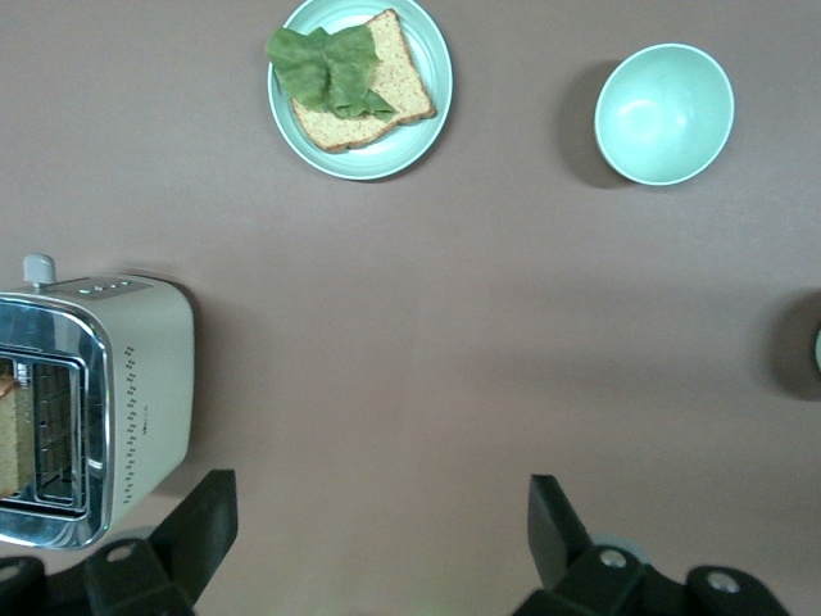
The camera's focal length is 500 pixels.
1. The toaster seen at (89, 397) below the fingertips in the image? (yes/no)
no
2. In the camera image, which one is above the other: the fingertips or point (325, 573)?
the fingertips
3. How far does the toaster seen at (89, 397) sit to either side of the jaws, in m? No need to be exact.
left 0.29
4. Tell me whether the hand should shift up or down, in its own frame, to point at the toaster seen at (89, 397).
down
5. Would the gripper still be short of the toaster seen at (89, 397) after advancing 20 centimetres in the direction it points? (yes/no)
yes
